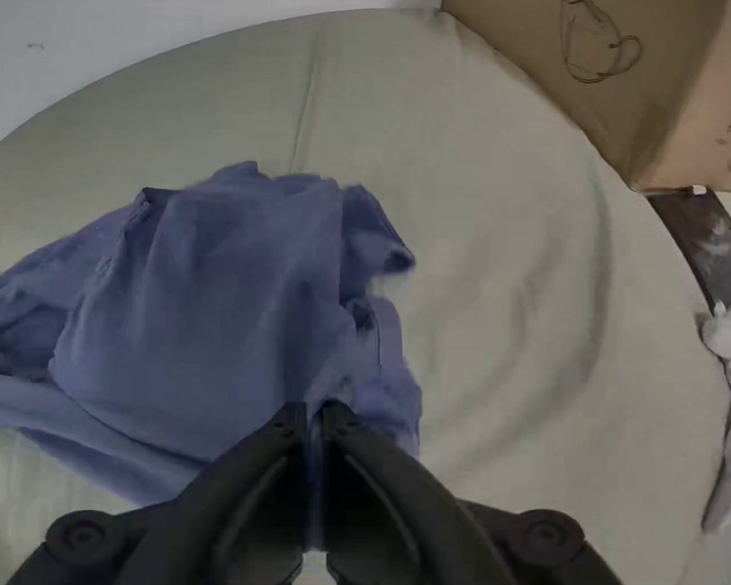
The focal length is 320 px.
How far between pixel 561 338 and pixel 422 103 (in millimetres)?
270

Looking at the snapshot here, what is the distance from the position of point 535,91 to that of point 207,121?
428mm

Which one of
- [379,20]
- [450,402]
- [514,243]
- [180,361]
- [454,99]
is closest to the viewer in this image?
[180,361]

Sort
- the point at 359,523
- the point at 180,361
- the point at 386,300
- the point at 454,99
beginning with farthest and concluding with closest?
the point at 454,99
the point at 386,300
the point at 180,361
the point at 359,523

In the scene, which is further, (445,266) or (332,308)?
(445,266)

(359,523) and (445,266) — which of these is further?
(445,266)

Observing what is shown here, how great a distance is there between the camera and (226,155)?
0.890ft

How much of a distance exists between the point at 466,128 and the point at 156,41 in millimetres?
658

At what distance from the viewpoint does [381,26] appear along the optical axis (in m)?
0.439

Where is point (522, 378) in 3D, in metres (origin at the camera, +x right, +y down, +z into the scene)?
(0.100, 0.054, 0.187)

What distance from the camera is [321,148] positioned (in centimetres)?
27.3

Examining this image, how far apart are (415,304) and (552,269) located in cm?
11.4

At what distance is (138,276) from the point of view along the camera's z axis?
0.164m

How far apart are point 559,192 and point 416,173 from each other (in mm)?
140

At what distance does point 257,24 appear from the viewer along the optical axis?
0.480 m

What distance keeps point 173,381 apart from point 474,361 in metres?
0.174

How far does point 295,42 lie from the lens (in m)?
0.403

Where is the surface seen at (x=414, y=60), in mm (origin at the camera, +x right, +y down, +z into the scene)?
(80, -315, 366)

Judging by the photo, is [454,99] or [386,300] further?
[454,99]

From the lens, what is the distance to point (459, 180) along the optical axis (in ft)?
0.847

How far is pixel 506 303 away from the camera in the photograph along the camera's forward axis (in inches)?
8.24

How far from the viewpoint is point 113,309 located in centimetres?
15.2

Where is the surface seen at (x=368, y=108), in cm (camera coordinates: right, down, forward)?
(0.9, -19.3, 30.5)
